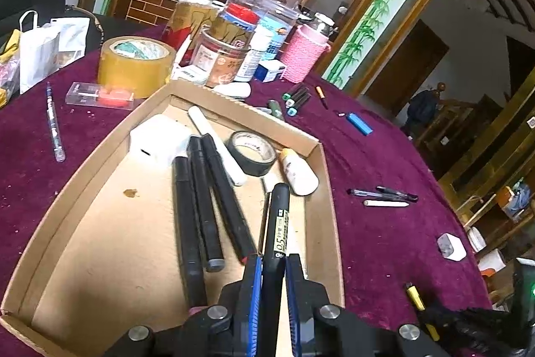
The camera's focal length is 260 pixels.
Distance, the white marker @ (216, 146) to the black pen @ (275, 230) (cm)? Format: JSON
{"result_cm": 16.2}
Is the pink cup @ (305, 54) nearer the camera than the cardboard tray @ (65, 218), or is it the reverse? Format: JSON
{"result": "cardboard tray"}
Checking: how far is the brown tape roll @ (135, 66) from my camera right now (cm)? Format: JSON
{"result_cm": 24.9}
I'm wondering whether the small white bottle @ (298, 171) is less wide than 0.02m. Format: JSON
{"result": false}
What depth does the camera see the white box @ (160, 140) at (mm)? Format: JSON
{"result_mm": 217}
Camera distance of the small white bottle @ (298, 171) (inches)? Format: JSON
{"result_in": 11.2}
